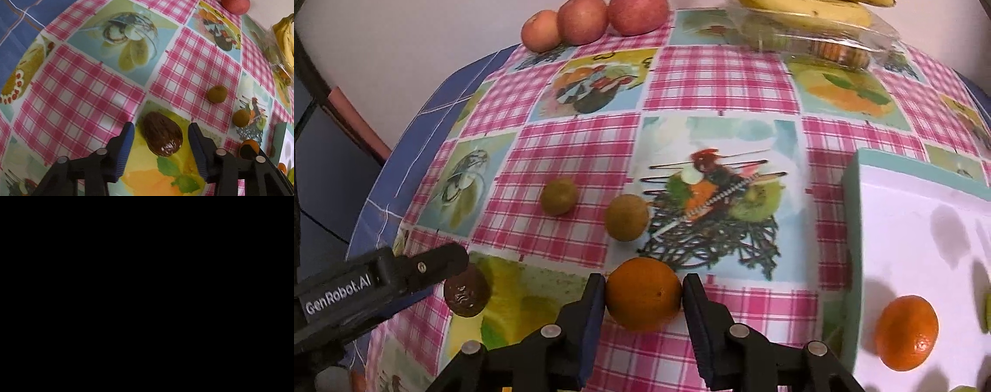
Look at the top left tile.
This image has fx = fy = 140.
Query: Judging by the image, how wide do you think the dark brown wrinkled fruit located at x=163, y=137 is?
A: 3.3 cm
B: 2.0 cm
C: 1.2 cm
D: 0.7 cm
Result: A
Query: How much distance separates the camera from the orange located at x=251, y=143?
A: 14.5 cm
B: 9.5 cm
Result: A
